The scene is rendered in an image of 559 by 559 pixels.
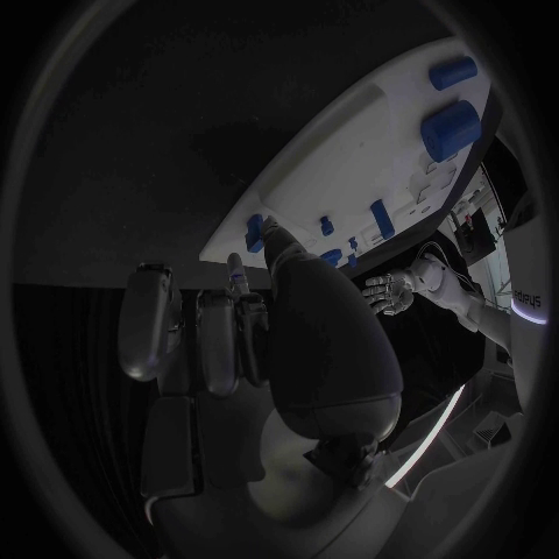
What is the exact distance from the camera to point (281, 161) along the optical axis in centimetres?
10.0

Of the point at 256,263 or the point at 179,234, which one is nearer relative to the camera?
the point at 179,234

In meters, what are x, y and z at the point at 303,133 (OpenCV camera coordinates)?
(0.019, -0.078, 0.087)

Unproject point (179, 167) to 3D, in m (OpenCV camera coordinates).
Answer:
(-0.065, -0.061, 0.085)

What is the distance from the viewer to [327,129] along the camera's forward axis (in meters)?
0.079

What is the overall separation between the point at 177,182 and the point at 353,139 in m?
0.126

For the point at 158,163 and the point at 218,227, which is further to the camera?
the point at 218,227

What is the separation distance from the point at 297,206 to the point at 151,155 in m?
0.116

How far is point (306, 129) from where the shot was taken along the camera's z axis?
86 mm

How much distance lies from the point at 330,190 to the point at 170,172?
4.95 inches

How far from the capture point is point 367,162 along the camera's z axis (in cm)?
10.0

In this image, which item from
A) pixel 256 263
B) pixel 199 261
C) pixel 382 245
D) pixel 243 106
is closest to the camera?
pixel 243 106

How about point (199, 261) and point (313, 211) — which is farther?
point (199, 261)

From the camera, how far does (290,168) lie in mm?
97

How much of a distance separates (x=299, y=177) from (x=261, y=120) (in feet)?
0.135

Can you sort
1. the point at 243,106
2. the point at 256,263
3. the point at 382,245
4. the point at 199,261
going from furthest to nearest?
the point at 382,245 → the point at 256,263 → the point at 199,261 → the point at 243,106

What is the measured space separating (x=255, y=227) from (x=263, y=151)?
0.056 m

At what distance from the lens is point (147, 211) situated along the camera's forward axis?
0.101 m

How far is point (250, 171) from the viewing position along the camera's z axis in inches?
4.32

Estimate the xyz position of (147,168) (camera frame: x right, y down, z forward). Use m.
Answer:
(-0.086, -0.059, 0.074)

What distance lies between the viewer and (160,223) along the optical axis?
11.8 cm

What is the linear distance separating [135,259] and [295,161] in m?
0.190

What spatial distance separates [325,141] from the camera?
0.081 metres
